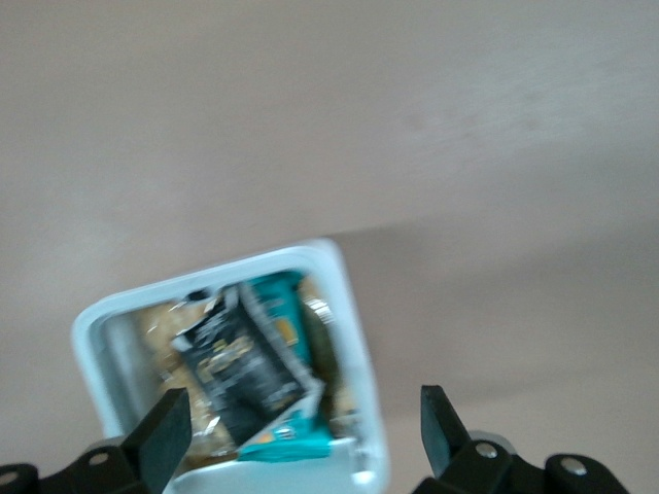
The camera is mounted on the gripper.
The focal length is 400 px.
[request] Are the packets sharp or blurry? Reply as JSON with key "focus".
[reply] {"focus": "blurry"}
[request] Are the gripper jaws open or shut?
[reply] They are open
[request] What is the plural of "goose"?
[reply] Geese
[request] What's the camera-distance offset of the spot at (143, 351) beyond the black packet at (241, 376) in inches?
[reply] 1.6 inches
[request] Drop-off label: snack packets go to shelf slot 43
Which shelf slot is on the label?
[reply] Shelf slot 43
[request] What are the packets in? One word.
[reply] Bin
